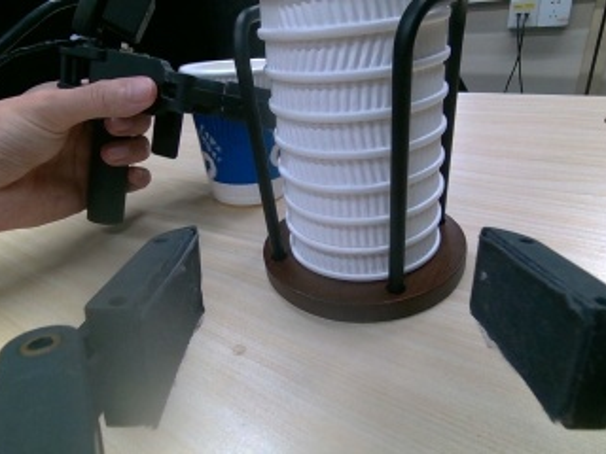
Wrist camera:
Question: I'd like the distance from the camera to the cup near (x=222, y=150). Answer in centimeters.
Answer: 27.2

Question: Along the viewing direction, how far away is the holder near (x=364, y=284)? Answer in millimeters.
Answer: 190

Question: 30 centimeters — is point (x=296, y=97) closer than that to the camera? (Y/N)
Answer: Y

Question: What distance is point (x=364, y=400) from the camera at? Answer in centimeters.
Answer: 15.2

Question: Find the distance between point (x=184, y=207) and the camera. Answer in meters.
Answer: 0.312

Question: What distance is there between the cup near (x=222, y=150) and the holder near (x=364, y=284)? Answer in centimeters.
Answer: 13.9

